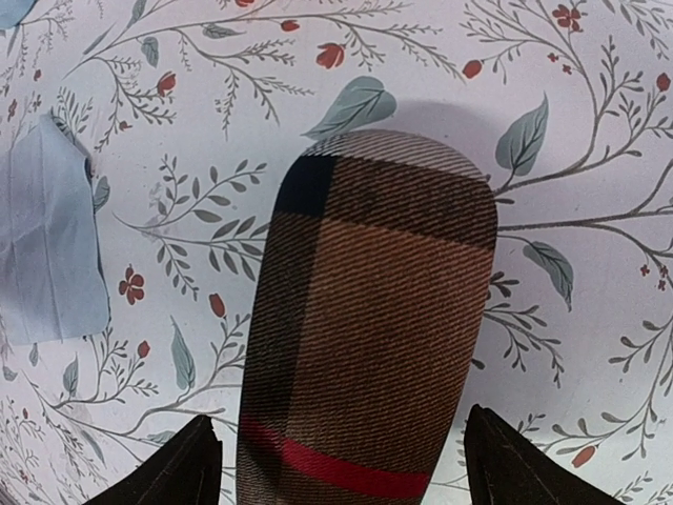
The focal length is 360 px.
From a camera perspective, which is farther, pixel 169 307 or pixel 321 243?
pixel 169 307

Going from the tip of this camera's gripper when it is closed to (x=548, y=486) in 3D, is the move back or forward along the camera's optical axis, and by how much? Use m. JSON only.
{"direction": "back", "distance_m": 0.041}

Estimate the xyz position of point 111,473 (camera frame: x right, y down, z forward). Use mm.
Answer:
(-135, 133, 155)

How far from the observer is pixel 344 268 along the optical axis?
0.083 metres

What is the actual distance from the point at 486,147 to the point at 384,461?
100mm

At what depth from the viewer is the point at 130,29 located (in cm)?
14.6

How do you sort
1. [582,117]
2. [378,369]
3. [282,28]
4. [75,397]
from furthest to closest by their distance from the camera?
[75,397]
[282,28]
[582,117]
[378,369]

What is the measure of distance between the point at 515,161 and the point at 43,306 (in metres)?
0.251

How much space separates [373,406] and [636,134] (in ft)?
0.429

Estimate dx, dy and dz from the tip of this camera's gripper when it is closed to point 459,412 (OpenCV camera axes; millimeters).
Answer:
(41, 5, 20)

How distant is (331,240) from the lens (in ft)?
0.276

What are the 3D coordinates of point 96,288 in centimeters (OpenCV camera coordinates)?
(-12.0, 1.9, 15.0)

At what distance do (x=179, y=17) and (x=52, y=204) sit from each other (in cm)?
12.4

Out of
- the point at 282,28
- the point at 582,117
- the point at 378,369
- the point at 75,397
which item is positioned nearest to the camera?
the point at 378,369

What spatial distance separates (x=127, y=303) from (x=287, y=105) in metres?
0.112

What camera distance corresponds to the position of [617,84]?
9.7 cm

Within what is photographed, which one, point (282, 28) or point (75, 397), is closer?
point (282, 28)

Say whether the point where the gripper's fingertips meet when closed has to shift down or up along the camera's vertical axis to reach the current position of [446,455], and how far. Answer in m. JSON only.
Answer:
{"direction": "down", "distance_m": 0.024}

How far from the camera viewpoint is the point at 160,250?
5.49 inches

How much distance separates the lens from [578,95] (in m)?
0.101

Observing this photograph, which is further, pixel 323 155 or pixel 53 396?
pixel 53 396

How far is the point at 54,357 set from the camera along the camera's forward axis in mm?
163

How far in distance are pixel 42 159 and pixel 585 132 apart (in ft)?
0.894

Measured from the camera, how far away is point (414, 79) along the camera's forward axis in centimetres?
11.5

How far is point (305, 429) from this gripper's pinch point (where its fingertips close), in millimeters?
14

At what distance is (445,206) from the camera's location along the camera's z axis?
7.9 cm

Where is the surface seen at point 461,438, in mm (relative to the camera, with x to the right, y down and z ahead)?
(45, 68, 113)
